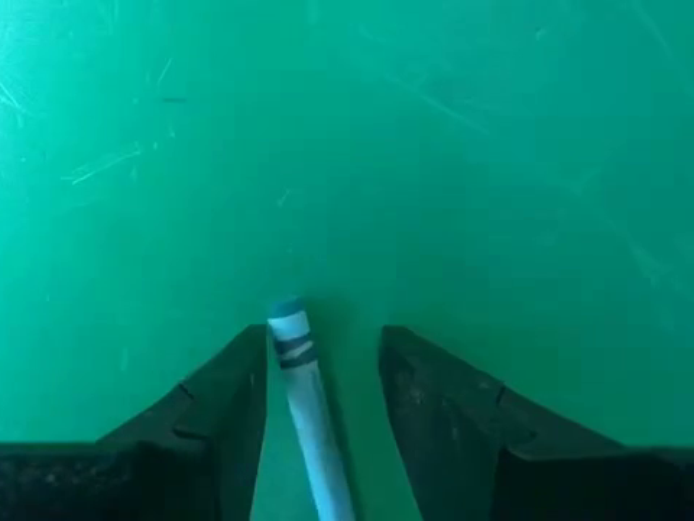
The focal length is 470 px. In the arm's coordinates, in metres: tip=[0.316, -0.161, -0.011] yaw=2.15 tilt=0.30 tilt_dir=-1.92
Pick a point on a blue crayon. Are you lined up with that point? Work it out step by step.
Blue crayon: pixel (302, 398)
Spot straight below the gripper: (327, 346)
Error right in the image ≈ -0.004 m
Error up in the image ≈ -0.010 m
Image right, in the arm's axes = (cos(yaw), sin(yaw)) = (cos(2.15), sin(2.15)) = (-0.547, 0.837)
Image up, in the arm's axes = (-sin(yaw), cos(yaw)) = (-0.837, -0.547)
Move = error right × image right + error up × image up = -0.004 × (-0.547, 0.837) + (-0.010) × (-0.837, -0.547) = (0.011, 0.002) m
Target = tip + move = (0.316, -0.161) + (0.011, 0.002) = (0.327, -0.159) m
Length of the move = √(0.011² + 0.002²) = 0.011 m
Lined up (within 0.02 m)? 0.011 < 0.02, so yes
